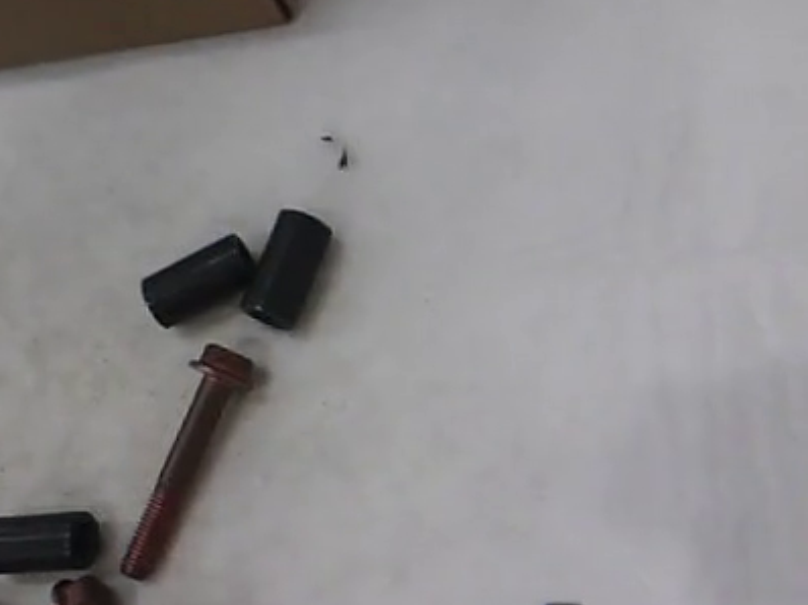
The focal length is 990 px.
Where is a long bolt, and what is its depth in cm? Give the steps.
Location: (183, 457)
Edges: (119, 565), (233, 352)
Apparent size = √((233 − 119)² + (565 − 352)²) = 242 px
Physical size ≈ 7.3 cm
Distance = focal length × physical size ÷ apparent size = 990 × 7.3 ÷ 242 = 29.9 cm
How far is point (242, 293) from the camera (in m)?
0.31
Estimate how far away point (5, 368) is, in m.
0.33
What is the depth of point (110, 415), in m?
0.32
